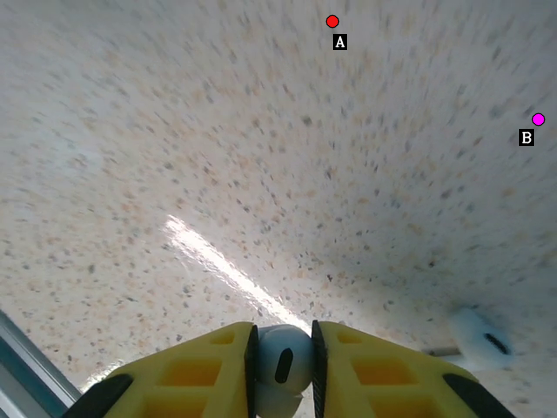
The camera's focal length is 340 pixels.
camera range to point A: 140 millimeters
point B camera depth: 120 millimeters
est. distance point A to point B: 86 millimeters
